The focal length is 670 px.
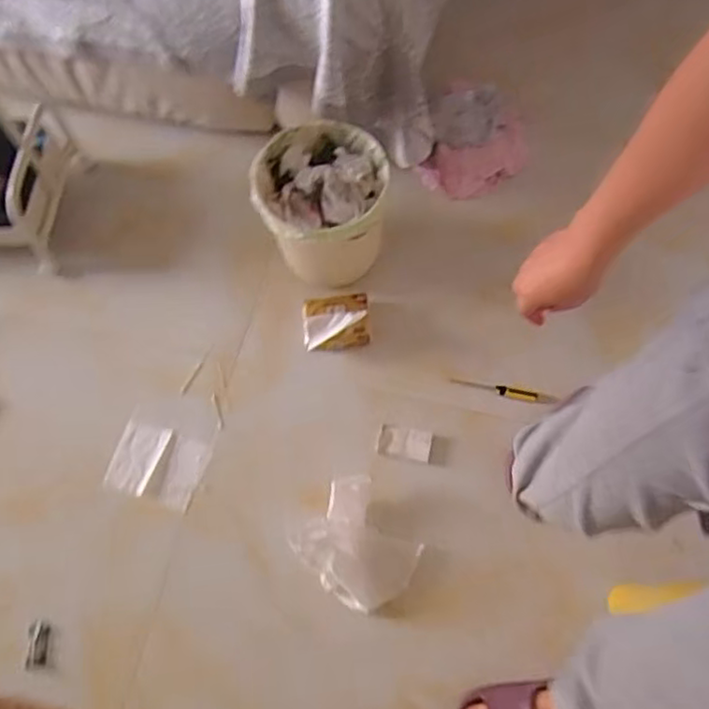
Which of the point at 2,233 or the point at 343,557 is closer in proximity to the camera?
the point at 343,557

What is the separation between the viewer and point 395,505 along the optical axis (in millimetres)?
1221

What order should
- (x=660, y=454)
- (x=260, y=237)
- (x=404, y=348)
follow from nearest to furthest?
(x=660, y=454) < (x=404, y=348) < (x=260, y=237)

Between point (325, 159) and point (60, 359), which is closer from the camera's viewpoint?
point (325, 159)

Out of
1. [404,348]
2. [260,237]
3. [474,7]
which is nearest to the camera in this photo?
[404,348]

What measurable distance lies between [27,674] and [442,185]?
1.195 metres

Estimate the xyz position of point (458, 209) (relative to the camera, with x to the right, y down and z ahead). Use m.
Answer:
(0.225, -0.313, 1.427)

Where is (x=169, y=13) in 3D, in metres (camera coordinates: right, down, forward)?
(-0.349, -0.646, 1.279)

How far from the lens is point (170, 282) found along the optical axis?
1.433m

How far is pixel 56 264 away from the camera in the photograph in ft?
4.680

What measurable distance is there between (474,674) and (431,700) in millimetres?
85

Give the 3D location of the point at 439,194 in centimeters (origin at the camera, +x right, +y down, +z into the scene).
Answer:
(18.2, -34.4, 142.4)

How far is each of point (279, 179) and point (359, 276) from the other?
254mm

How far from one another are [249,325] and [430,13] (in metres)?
0.698

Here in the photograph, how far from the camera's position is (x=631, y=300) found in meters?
1.257

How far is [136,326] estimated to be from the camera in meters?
1.392

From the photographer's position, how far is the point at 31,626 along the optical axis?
1.186 metres

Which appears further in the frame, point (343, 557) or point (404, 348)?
point (404, 348)

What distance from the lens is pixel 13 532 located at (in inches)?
48.75

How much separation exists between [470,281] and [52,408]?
874 millimetres

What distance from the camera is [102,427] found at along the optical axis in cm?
132.1

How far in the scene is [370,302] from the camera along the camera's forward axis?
1.355m

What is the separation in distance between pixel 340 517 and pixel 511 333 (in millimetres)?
492
